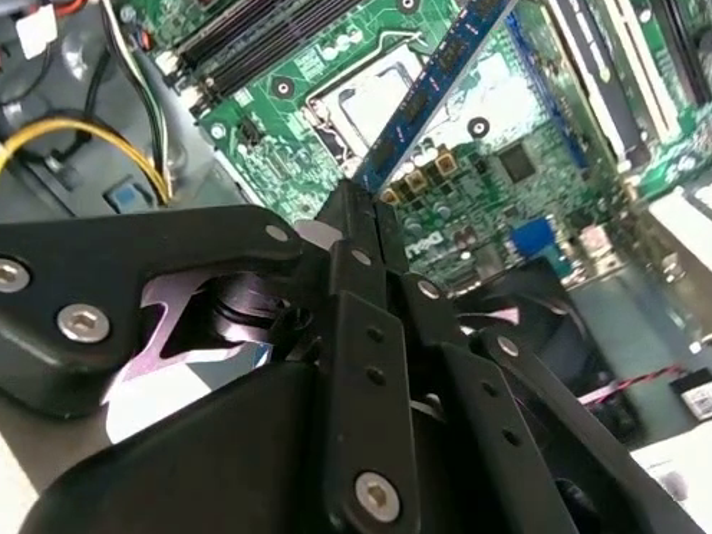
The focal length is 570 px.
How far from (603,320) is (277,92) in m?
0.199

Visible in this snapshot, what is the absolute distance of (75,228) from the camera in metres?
0.087

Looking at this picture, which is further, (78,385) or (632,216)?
(632,216)

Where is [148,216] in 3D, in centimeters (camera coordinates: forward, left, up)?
(9.9, 3.7, 0.9)

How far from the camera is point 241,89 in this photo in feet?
0.967

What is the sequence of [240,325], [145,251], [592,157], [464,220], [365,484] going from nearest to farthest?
[365,484], [145,251], [240,325], [592,157], [464,220]

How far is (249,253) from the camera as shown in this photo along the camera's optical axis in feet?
0.348

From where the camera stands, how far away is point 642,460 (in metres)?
0.210

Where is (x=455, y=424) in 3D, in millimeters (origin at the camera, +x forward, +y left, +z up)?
(91, -16, -25)

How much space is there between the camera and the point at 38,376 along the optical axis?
0.067m

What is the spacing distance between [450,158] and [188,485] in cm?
27.1

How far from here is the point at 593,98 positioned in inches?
9.02

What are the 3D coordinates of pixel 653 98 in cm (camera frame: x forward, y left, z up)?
(28.7, -14.7, 8.3)

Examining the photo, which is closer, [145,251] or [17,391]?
[17,391]

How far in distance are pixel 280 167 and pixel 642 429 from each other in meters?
0.213

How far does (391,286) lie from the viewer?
0.131m

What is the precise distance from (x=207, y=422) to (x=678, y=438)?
0.191 metres

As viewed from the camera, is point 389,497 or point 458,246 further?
point 458,246

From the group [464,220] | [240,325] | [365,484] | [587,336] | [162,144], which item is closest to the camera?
[365,484]

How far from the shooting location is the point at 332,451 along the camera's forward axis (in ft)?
0.223

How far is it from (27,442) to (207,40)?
24.6 cm

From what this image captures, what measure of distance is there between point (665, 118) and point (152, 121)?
0.263 meters

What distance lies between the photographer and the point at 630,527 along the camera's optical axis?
0.091 m
